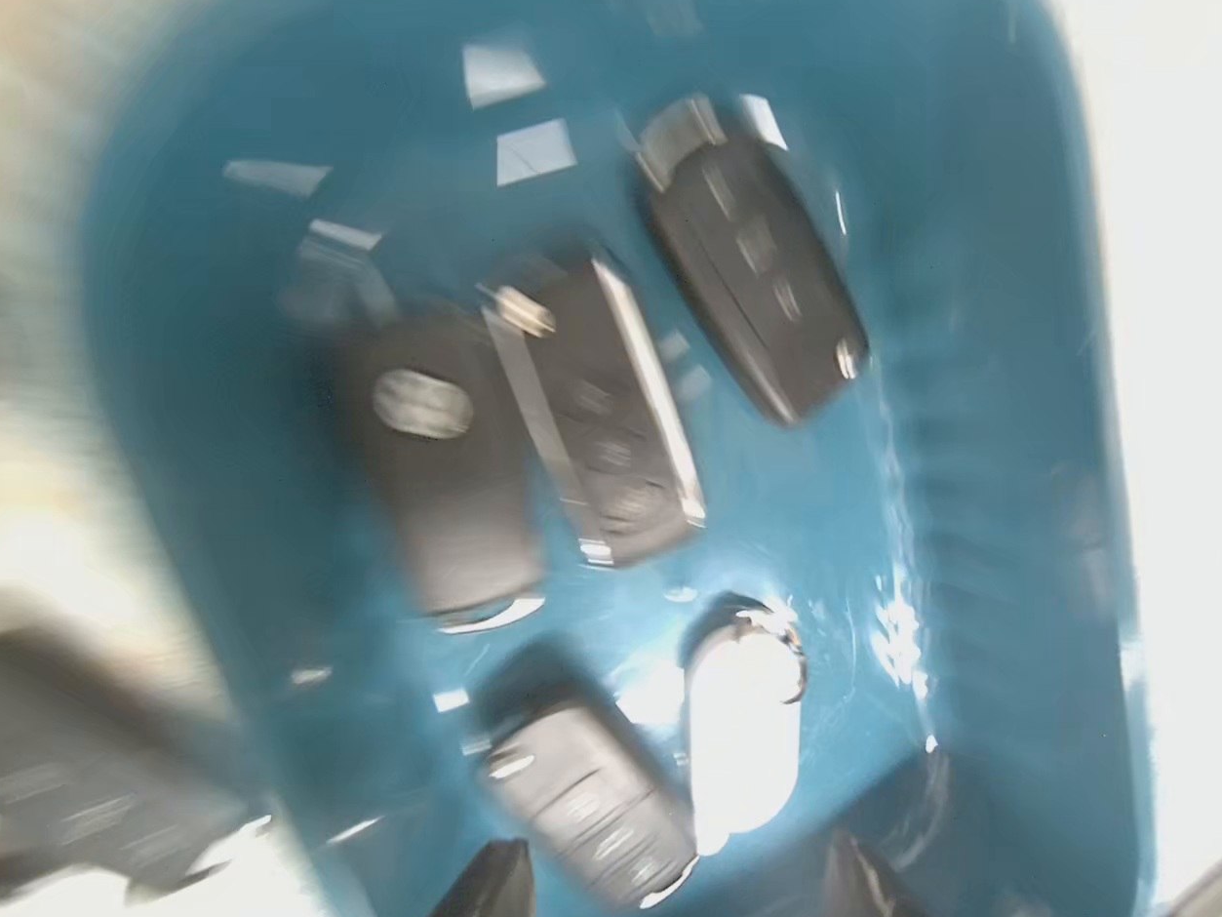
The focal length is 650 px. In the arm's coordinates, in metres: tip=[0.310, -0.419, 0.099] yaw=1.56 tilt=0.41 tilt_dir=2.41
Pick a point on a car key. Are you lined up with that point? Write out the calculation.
Car key: pixel (763, 287)
Spot straight below the gripper: (602, 644)
Error right in the picture ≈ 0.037 m
Error up in the picture ≈ 0.083 m
Picture right, in the arm's axes = (cos(yaw), sin(yaw)) = (cos(1.56), sin(1.56)) = (0.011, 1.000)
Picture up, in the arm's axes = (-sin(yaw), cos(yaw)) = (-1.000, 0.011)
Move = error right × picture right + error up × picture up = 0.037 × (0.011, 1.000) + 0.083 × (-1.000, 0.011) = (-0.083, 0.038) m
Target = tip + move = (0.310, -0.419) + (-0.083, 0.038) = (0.227, -0.381) m
Distance to move = √((-0.083)² + 0.038²) = 0.091 m
Lined up (within 0.02 m)? 0.091 ≥ 0.02, so no
